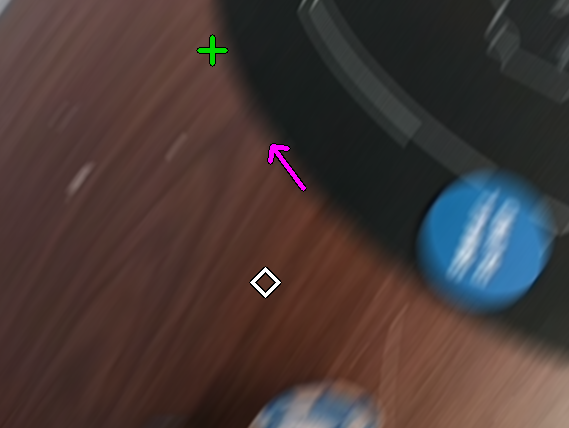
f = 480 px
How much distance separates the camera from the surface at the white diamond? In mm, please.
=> 189 millimeters
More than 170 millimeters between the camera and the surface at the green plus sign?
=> Yes
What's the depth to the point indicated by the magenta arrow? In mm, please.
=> 206 millimeters
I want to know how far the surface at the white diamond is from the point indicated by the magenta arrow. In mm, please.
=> 59 millimeters
